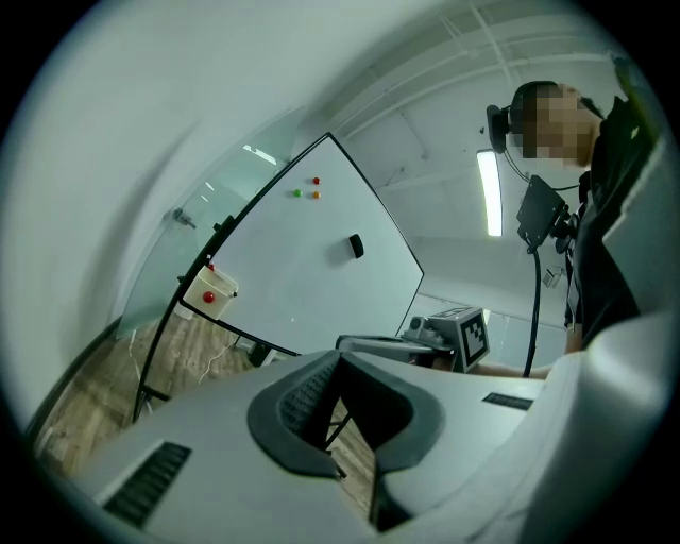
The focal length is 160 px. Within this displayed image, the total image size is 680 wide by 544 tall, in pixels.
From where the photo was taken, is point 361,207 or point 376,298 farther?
point 376,298

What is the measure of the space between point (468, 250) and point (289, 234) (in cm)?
363.3

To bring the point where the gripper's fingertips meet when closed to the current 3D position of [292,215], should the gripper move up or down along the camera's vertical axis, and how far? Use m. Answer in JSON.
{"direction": "up", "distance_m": 0.258}

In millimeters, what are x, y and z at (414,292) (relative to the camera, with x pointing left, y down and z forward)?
(-567, 161, 1143)

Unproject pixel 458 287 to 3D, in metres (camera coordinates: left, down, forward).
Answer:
(-2.314, 0.313, 2.711)

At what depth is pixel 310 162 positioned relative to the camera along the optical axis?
1.830 feet

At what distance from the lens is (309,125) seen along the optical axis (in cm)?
165.7

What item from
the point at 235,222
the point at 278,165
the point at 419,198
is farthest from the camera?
the point at 419,198

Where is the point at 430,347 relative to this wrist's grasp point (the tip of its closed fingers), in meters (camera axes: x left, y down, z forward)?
(-0.093, 0.032, 0.045)

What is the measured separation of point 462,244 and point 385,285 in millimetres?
3152

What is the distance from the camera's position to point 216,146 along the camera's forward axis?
0.632 metres

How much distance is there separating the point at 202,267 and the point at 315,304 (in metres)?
0.430

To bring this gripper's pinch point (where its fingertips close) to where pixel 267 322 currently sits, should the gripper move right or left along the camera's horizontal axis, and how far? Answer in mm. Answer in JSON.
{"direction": "left", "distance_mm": 274}

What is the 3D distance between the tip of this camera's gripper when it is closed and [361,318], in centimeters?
75.6

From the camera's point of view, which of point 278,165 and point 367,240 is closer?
point 367,240

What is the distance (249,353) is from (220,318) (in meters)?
1.713

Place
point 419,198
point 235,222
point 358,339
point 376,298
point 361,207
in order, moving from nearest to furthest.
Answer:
point 358,339, point 235,222, point 361,207, point 376,298, point 419,198

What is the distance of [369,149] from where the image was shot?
2.244 meters

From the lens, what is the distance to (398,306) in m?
1.032

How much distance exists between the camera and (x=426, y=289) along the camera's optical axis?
3.115 m

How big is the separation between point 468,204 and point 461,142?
1.097 meters

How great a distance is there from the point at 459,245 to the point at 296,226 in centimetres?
363.9

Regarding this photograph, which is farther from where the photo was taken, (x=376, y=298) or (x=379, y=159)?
(x=379, y=159)

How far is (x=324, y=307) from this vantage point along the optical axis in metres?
0.685

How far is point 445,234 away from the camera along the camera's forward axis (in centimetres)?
307.6

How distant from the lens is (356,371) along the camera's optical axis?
8.6cm

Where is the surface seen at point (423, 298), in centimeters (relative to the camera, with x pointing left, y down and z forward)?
(-172.9, 55.2, 308.0)
